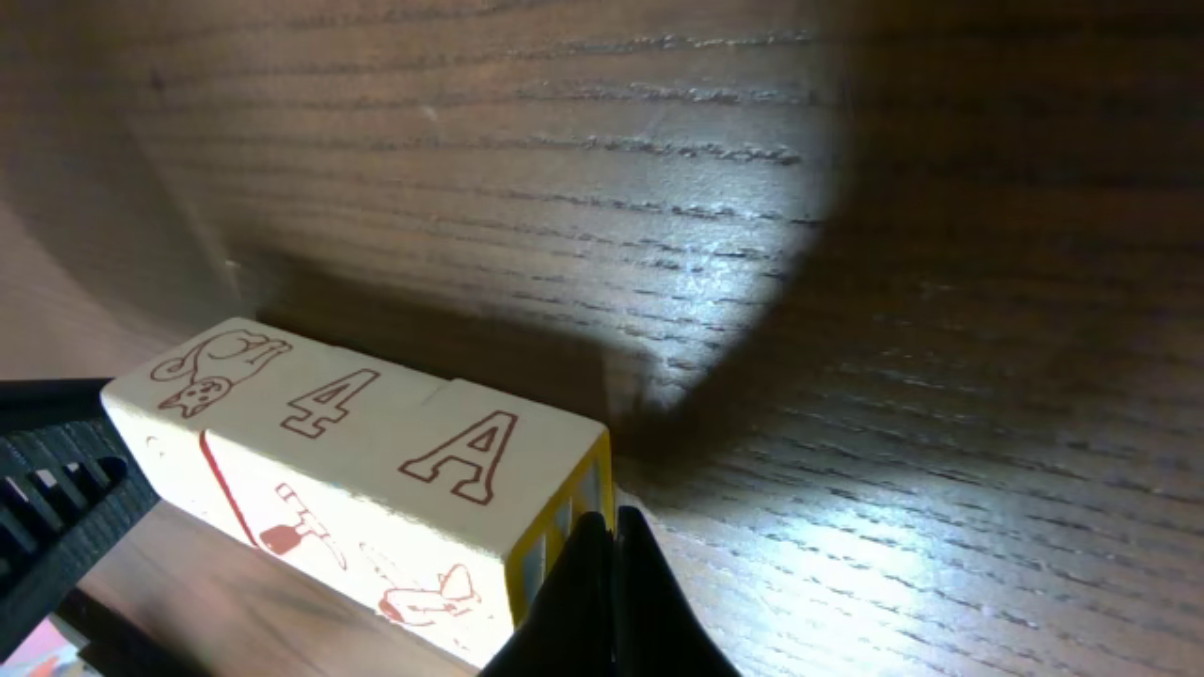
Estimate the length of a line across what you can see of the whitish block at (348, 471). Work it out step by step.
Real size ≈ 3.9 cm
Endpoints: (297, 569), (403, 368)
Apparent size = √((403 − 297)² + (569 − 368)²) = 227 px
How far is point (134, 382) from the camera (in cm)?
11.1
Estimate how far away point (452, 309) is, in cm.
9.9
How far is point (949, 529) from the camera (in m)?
0.075
